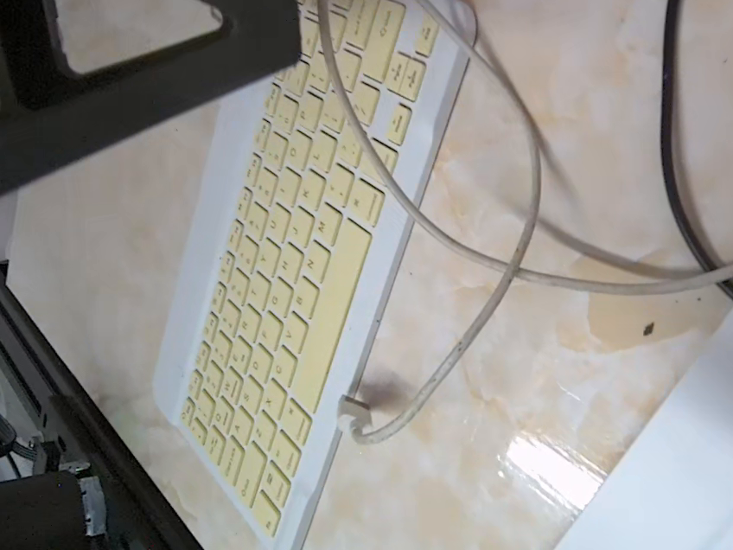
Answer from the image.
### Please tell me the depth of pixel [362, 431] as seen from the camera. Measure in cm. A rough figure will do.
26

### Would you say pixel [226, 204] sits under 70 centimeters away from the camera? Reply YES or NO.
YES

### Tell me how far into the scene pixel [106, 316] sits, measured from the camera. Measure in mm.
455

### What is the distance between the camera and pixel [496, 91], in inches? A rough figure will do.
8

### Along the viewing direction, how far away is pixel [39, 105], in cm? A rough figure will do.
15

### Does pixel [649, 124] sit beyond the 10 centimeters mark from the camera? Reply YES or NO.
YES

